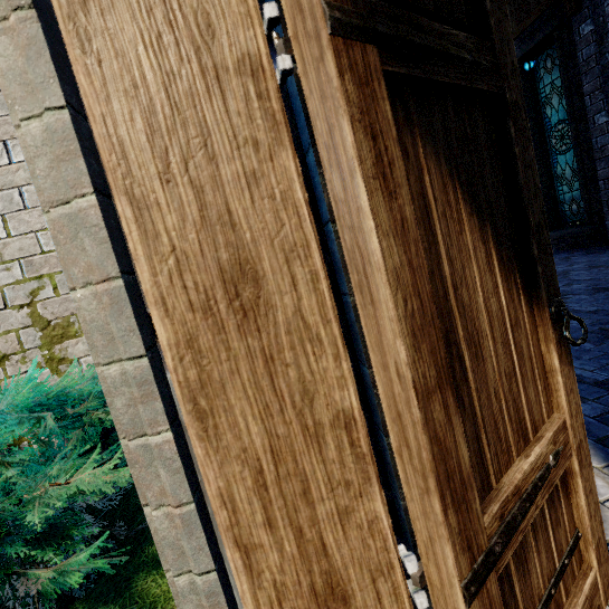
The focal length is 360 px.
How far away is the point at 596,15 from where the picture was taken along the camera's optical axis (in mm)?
7446

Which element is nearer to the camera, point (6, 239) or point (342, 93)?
point (342, 93)

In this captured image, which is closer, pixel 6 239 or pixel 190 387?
pixel 190 387

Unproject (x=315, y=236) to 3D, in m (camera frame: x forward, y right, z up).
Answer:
(0.74, 0.02, 0.14)

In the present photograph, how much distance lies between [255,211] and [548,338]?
1.00 m

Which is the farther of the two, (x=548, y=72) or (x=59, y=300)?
(x=548, y=72)

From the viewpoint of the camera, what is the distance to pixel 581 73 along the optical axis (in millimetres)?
7996

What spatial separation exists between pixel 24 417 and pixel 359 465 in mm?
2226

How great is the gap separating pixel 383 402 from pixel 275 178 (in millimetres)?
515

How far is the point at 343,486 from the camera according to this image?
778 millimetres

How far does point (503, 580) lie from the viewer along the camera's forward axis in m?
0.90

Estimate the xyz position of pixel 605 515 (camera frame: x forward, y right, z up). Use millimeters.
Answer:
(1557, 1346, -945)

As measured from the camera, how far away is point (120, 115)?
2.21ft

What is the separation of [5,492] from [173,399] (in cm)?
228

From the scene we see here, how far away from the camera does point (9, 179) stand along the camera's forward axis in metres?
3.06

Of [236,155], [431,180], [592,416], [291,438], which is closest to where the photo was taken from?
[236,155]

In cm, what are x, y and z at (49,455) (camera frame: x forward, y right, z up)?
(252, -175, -104)

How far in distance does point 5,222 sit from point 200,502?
3.34 metres

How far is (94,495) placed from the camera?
1.88 m

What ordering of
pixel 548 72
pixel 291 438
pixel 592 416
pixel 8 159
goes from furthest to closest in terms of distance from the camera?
1. pixel 548 72
2. pixel 8 159
3. pixel 592 416
4. pixel 291 438

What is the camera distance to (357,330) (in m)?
0.88

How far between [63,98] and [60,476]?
7.13 feet

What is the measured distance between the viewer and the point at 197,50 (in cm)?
68
